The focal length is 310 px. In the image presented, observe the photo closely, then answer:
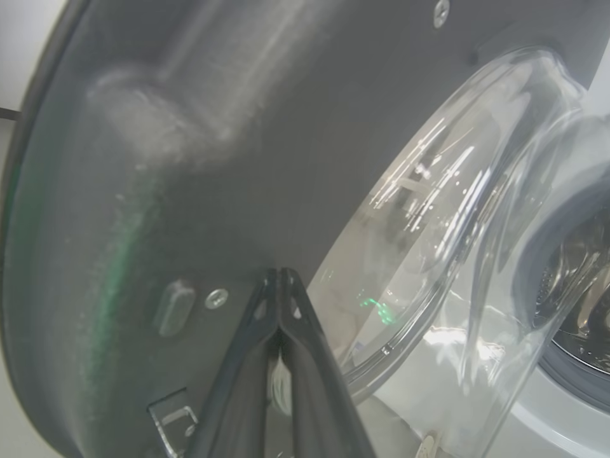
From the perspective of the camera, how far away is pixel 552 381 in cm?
44.1

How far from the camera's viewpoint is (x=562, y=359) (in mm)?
437

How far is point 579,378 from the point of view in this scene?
42.5cm

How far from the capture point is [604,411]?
1.330 feet
